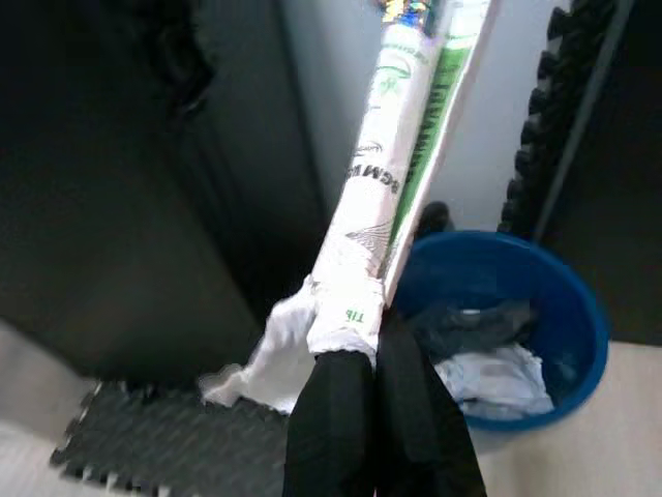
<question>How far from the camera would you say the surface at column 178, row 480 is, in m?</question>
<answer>As far as I can tell, the surface at column 178, row 480 is 0.800 meters from the camera.</answer>
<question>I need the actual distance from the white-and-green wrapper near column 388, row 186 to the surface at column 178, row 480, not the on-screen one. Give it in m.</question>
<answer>The real-world distance between the white-and-green wrapper near column 388, row 186 and the surface at column 178, row 480 is approximately 0.884 meters.</answer>
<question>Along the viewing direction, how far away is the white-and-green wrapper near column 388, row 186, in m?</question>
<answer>Seen from the camera, the white-and-green wrapper near column 388, row 186 lies at a depth of 0.112 meters.</answer>
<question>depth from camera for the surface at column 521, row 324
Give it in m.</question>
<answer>From the lens, the surface at column 521, row 324 is about 0.641 meters away.</answer>
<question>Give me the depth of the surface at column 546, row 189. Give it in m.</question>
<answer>The distance from the camera to the surface at column 546, row 189 is 0.626 meters.</answer>
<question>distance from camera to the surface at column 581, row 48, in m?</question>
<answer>Looking through the camera, the surface at column 581, row 48 is about 0.461 meters away.</answer>
